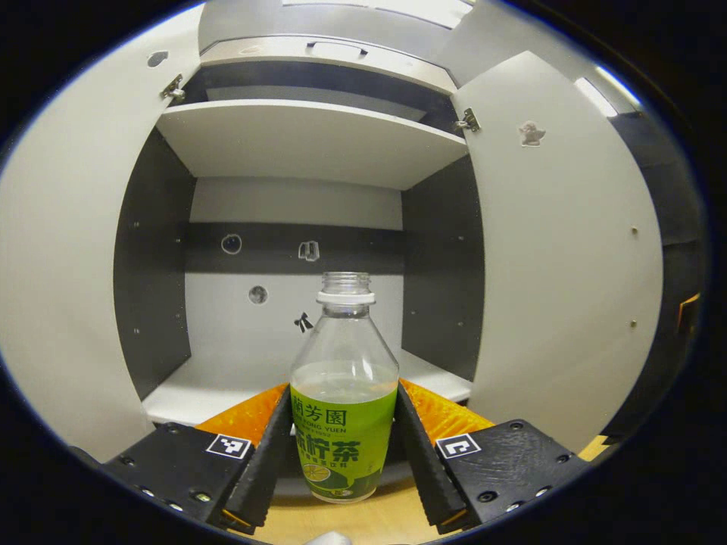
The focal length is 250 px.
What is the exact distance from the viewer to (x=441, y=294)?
42.9cm

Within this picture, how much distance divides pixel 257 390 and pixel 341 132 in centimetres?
46.7

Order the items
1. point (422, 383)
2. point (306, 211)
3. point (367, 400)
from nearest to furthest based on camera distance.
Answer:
1. point (367, 400)
2. point (422, 383)
3. point (306, 211)

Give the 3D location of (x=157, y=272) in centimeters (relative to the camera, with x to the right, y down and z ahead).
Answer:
(-31.1, -0.1, 26.9)

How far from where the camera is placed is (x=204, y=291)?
0.407 metres

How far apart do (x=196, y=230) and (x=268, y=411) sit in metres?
0.456

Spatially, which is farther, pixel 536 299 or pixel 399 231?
pixel 399 231

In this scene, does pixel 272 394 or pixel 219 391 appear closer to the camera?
pixel 272 394

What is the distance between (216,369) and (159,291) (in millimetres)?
199

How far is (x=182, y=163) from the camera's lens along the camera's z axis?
0.999 ft

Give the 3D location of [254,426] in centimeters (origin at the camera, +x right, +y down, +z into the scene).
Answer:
(-5.0, 8.3, 8.4)

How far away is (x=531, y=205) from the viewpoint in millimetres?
237

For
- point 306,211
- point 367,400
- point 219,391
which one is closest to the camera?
point 367,400

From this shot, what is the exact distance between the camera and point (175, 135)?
0.737ft

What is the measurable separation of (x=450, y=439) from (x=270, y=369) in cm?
41.8

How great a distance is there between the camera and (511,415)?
229 millimetres

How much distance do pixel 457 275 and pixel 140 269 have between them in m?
0.481

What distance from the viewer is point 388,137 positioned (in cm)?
32.3

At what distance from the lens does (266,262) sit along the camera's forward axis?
18.00 inches

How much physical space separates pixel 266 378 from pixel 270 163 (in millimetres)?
445

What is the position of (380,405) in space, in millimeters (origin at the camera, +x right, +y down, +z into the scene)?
(10, 75, 104)

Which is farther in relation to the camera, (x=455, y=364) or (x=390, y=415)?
(x=455, y=364)

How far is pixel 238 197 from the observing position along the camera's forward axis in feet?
1.436
